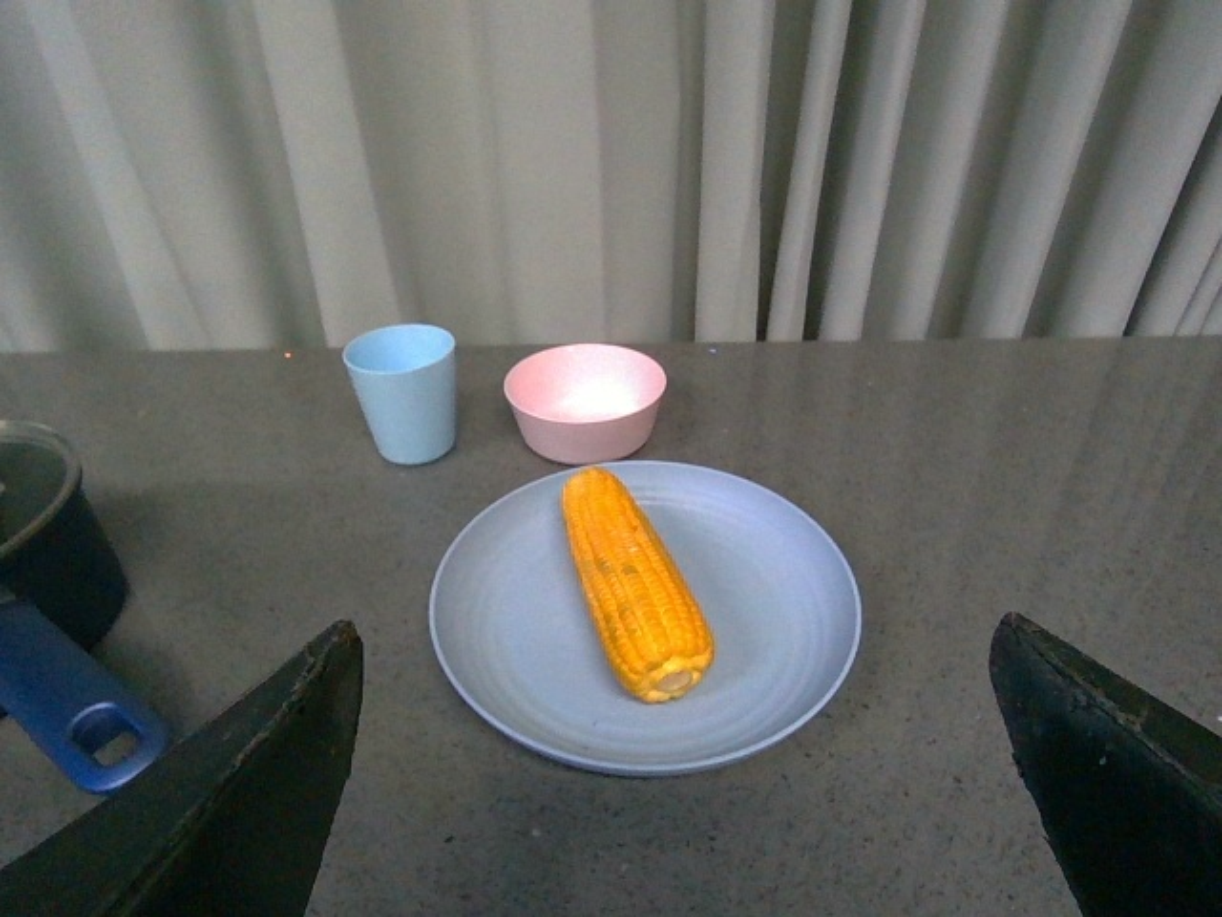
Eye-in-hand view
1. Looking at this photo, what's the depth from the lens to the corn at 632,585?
37 cm
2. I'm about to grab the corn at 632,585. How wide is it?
5 cm
